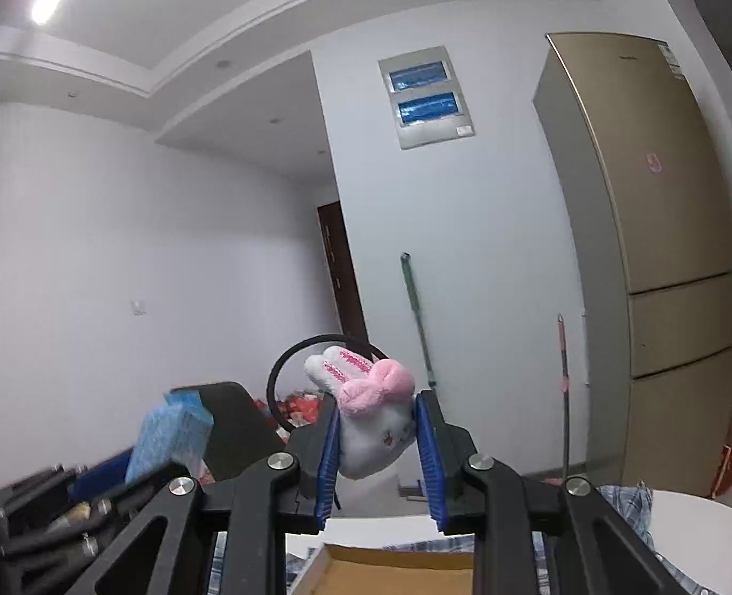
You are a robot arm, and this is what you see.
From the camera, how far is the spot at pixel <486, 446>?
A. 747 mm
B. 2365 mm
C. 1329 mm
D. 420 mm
C. 1329 mm
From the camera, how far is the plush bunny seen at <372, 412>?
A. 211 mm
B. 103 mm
B. 103 mm
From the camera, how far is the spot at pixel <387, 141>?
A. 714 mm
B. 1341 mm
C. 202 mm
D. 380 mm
B. 1341 mm
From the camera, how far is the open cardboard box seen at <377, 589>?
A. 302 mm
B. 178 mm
A. 302 mm
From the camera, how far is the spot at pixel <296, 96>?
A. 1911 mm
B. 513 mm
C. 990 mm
A. 1911 mm
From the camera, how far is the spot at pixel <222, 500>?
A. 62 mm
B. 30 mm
A. 62 mm
